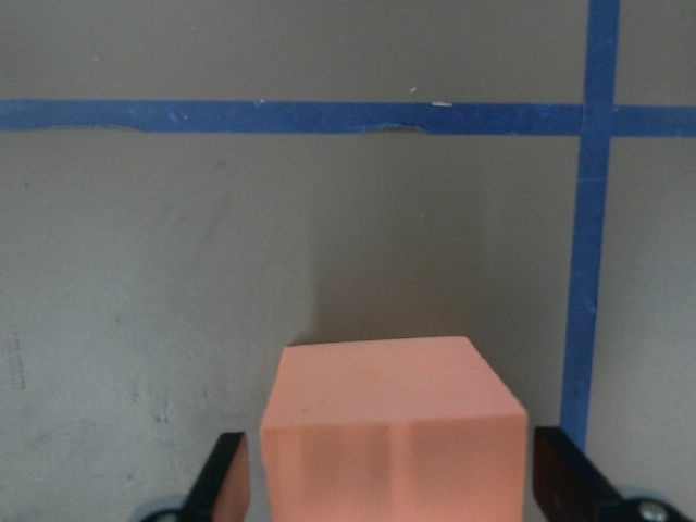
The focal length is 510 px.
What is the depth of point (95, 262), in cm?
16.7
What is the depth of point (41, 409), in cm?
17.6
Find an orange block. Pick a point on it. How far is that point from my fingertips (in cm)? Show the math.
Where the fingertips would meet: pixel (387, 444), depth ≈ 16.0 cm
Orange block: pixel (402, 430), depth ≈ 12.0 cm
Ahead = object depth − fingertip depth = 12.0 − 16.0 = -4.0 cm
Right of the fingertips ≈ 0.0 cm
Down from the fingertips ≈ -1.8 cm
Distance = √(ahead² + right² + down²) = √((-4.0)² + 0.0² + (-1.8)²) = 4.4 cm
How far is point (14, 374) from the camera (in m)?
0.174
